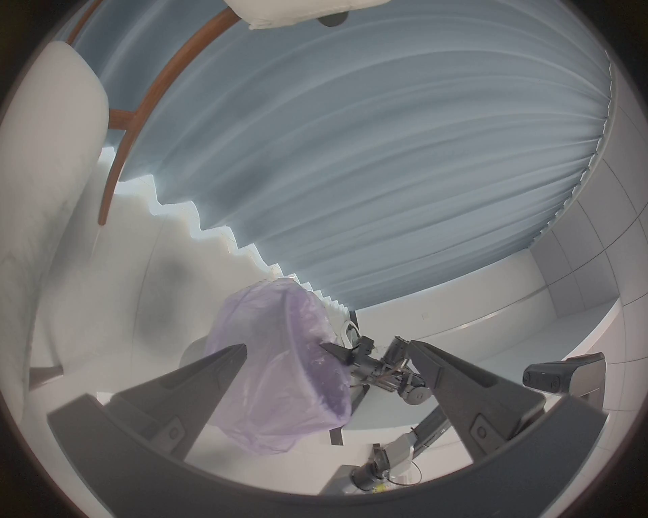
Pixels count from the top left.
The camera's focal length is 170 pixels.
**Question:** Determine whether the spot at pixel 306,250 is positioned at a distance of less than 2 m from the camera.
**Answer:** Yes.

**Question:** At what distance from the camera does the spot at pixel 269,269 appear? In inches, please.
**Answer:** 40.7 in.

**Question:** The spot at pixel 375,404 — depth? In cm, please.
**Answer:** 123.7 cm.

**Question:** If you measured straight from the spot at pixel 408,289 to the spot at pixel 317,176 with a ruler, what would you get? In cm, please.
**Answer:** 162.6 cm.

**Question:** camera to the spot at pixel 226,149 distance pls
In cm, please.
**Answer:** 40.9 cm.

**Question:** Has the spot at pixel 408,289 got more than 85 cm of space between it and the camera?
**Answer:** Yes.

